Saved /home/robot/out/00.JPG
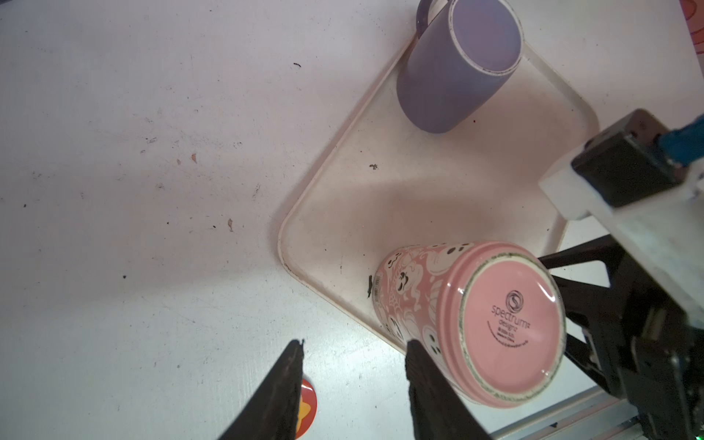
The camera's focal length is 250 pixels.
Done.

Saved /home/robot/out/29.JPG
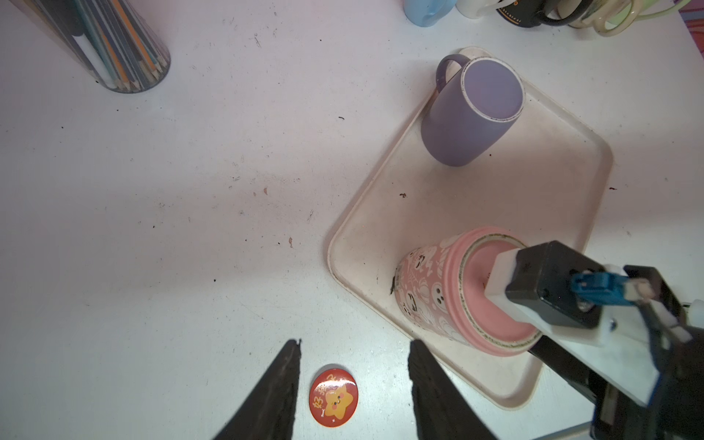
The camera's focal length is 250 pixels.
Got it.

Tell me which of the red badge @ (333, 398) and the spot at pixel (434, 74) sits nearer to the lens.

The red badge @ (333, 398).

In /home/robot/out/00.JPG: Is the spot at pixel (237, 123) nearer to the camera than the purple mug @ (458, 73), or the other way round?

The purple mug @ (458, 73).

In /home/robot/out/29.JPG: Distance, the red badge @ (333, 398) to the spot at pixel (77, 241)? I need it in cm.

29.7 cm.

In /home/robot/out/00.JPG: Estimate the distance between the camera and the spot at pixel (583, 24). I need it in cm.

36.9 cm.

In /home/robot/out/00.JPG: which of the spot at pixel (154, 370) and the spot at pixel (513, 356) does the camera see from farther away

The spot at pixel (154, 370).

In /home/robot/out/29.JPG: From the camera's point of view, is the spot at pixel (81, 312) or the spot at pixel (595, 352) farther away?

The spot at pixel (81, 312).

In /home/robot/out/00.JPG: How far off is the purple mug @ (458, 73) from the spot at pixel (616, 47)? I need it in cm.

39.5 cm.

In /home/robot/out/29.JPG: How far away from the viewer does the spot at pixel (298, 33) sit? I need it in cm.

34.4 cm.

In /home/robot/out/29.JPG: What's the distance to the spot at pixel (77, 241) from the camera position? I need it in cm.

24.9 cm.

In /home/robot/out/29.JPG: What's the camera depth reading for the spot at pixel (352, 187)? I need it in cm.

30.3 cm.

